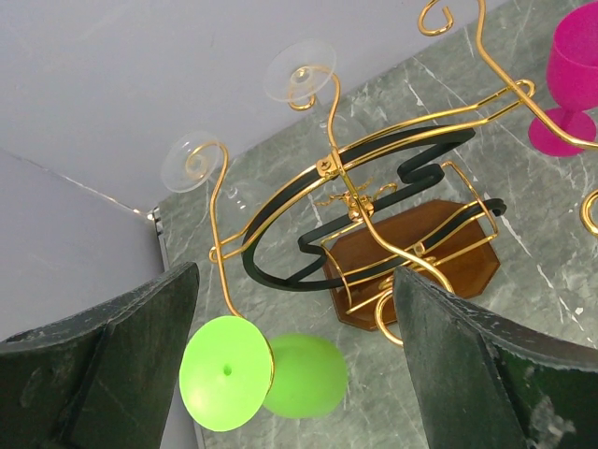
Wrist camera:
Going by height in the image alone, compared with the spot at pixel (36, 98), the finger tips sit lower.
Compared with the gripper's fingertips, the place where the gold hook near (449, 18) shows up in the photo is higher.
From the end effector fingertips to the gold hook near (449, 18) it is 26.3cm.
